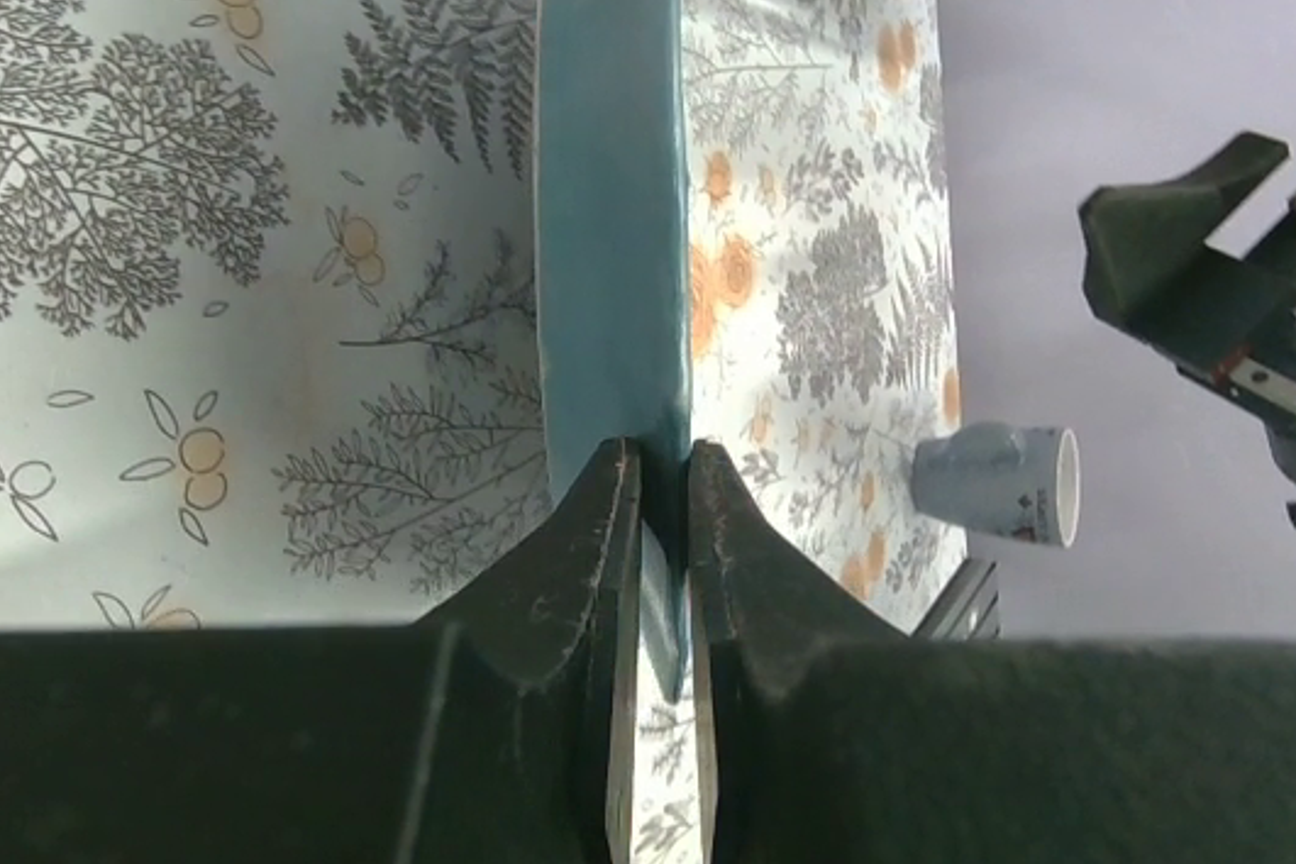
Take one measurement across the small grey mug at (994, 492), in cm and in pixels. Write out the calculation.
Physical span ≈ 6.5 cm
Opposite edges: (991, 533), (1000, 423)
Apparent span = √((1000 - 991)² + (533 - 423)²) = 110 px
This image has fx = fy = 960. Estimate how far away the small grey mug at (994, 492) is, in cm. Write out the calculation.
Depth = focal length · physical span / apparent span = 960 · 6.5 / 110 = 56.7 cm
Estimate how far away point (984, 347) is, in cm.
71.4
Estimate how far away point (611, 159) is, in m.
0.14
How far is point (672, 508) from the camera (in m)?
0.14
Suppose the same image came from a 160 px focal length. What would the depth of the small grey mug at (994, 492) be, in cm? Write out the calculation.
Depth = focal length · physical span / apparent span = 160 · 6.5 / 110 = 9.5 cm
